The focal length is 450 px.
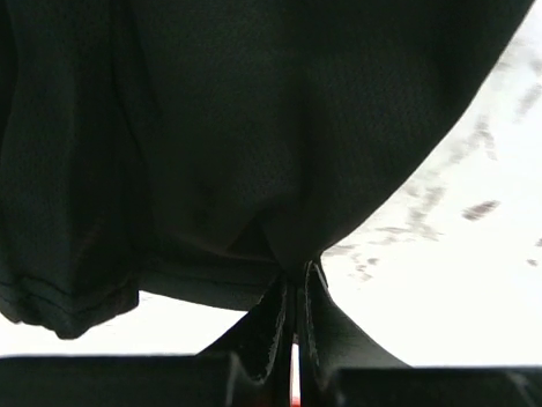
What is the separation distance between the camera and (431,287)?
0.545 ft

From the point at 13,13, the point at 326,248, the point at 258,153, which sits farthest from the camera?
the point at 326,248

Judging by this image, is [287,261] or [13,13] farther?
[287,261]

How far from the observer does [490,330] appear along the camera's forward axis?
0.191 m

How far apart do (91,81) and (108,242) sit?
4.7cm

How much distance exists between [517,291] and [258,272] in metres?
0.105

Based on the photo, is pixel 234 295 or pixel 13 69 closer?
pixel 13 69

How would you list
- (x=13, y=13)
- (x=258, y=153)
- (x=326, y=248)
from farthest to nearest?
(x=326, y=248) → (x=258, y=153) → (x=13, y=13)

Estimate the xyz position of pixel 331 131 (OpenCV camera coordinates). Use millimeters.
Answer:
(15, -18, 112)

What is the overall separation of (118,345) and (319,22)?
0.480 feet

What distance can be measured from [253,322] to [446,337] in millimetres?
132

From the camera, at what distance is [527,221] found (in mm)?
143

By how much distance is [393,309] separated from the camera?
17.5 centimetres

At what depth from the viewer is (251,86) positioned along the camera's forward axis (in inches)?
4.22

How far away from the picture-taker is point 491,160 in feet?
0.410

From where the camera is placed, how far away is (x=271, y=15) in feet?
0.321

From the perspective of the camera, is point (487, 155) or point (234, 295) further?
point (234, 295)

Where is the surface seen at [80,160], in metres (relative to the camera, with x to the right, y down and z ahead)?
(-0.046, -0.011, 0.114)

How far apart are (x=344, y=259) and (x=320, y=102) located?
0.063 m

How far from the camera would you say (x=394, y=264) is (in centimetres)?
15.5

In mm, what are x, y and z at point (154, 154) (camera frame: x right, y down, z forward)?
(-31, -13, 122)

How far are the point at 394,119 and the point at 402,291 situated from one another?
0.082 m

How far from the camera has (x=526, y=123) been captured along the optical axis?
0.117 meters
